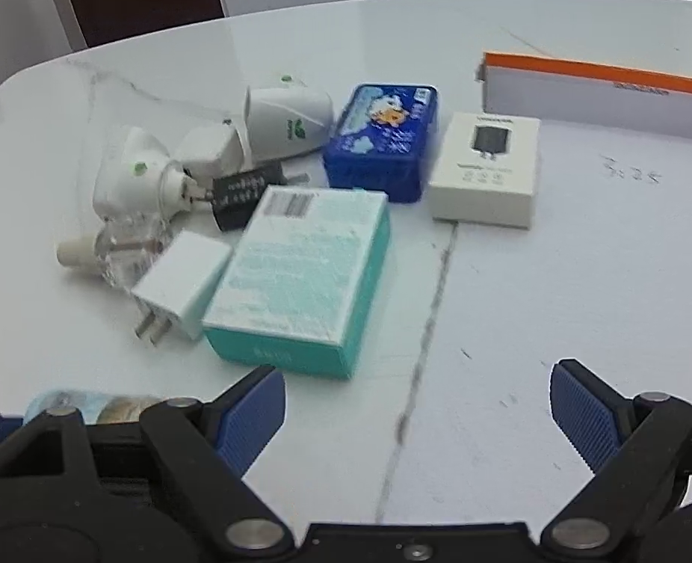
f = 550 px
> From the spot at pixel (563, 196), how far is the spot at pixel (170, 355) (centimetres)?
Around 24 cm
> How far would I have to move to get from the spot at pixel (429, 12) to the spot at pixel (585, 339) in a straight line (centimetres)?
Around 41 cm
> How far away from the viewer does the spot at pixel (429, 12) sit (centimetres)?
Around 53 cm
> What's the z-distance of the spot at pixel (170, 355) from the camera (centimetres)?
Around 29 cm
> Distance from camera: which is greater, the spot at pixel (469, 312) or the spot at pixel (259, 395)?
The spot at pixel (469, 312)
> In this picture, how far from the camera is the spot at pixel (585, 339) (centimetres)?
Around 25 cm
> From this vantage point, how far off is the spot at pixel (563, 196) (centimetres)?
Around 32 cm
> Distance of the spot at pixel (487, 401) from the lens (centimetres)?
Around 24 cm
